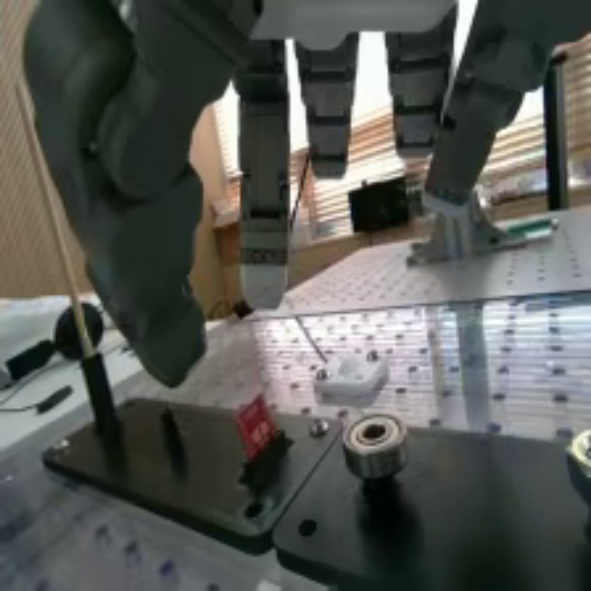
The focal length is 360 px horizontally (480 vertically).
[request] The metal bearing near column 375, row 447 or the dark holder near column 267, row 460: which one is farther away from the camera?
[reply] The dark holder
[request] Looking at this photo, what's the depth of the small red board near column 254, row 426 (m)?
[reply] 0.167 m
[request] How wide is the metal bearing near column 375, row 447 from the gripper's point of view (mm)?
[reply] 20 mm
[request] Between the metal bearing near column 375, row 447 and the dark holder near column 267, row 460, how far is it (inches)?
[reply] 2.3 in
